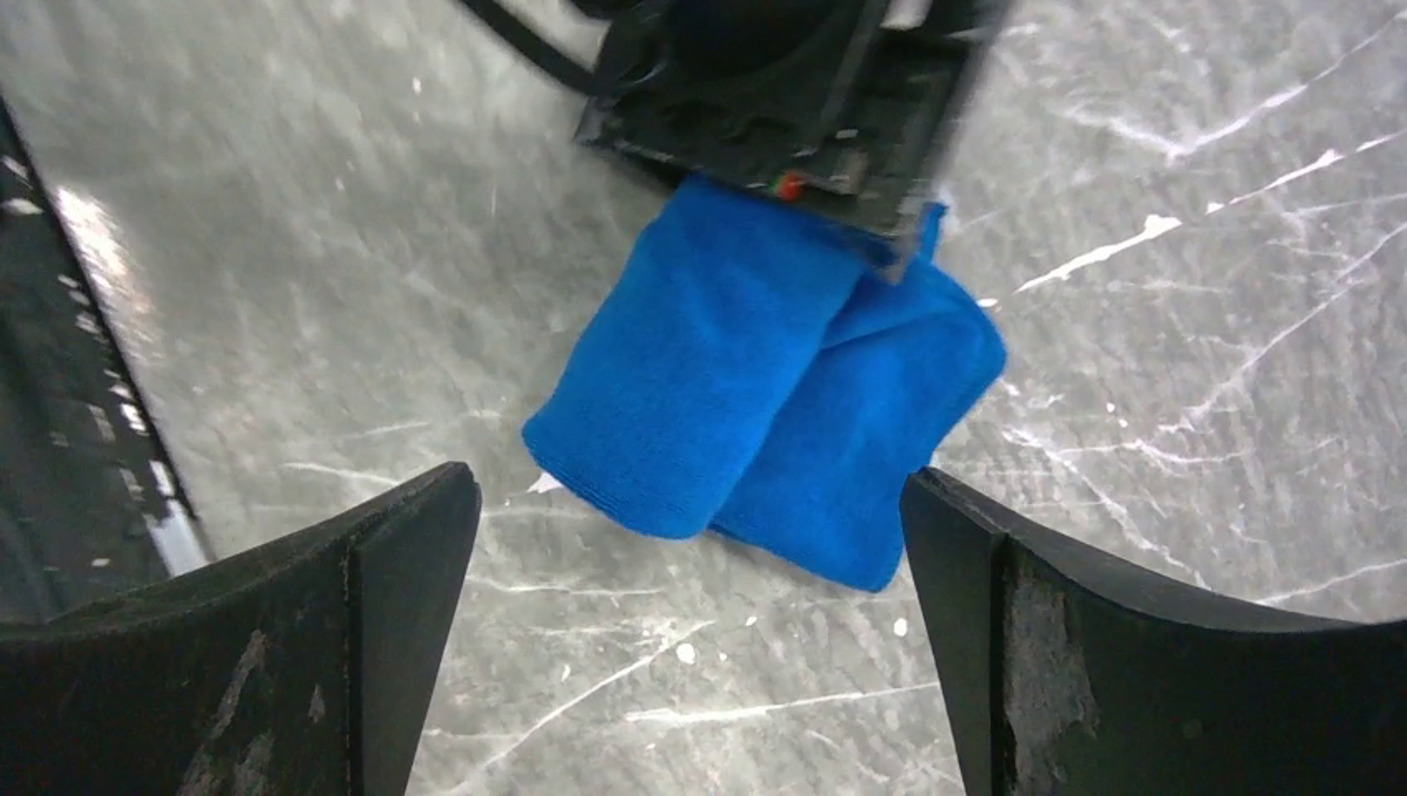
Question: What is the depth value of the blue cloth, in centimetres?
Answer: 20.7cm

